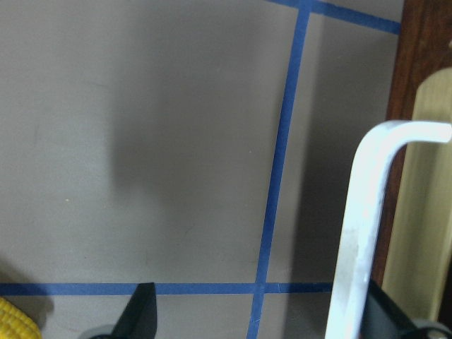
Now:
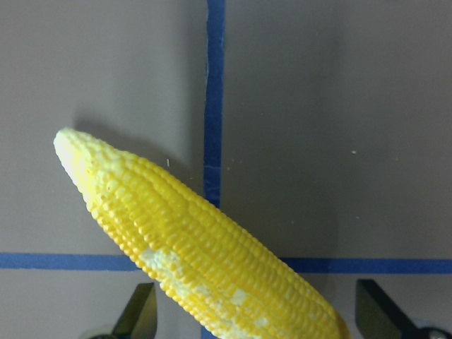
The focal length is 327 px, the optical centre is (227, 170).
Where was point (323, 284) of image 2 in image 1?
[45, 304]
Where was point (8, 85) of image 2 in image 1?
out of view
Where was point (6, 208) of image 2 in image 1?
out of view
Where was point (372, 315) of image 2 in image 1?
on the gripper
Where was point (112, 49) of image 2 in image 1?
out of view
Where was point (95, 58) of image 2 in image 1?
out of view
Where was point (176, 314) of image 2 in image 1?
out of view
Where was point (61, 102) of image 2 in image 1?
out of view
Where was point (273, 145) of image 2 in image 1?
out of view
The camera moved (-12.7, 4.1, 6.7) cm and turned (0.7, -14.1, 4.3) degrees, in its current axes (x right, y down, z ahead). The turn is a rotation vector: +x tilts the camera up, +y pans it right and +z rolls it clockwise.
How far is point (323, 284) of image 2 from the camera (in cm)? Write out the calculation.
Same point in image 1: (45, 304)
Lens distortion: small
With the camera's turn undone = (45, 304) rotated by (-0.7, 14.1, -4.3) degrees = (148, 305)
Parallax in x = 148 − 323 = -175 px
Pixels from centre = 148 − 227 = -79 px
Depth = (focal length × move right − pixels from centre × move ahead) ÷ parallax = (327 × (-12.7) − (-79) × 6.7) ÷ (-175) = (-4152.9 − (-529.3)) ÷ (-175) = -3623.6 ÷ (-175) = 20.7 cm
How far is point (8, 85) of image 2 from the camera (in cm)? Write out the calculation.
Same point in image 1: out of view, so can't triangulate
Estimated depth ≈ 18.3 cm
